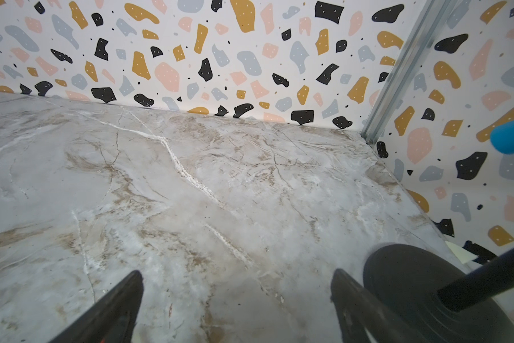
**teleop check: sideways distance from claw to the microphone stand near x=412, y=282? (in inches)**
Right by 6.6 in

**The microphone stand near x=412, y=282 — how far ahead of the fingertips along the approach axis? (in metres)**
0.059 m

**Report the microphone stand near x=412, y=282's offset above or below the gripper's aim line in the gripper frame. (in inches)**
Down by 3.3 in

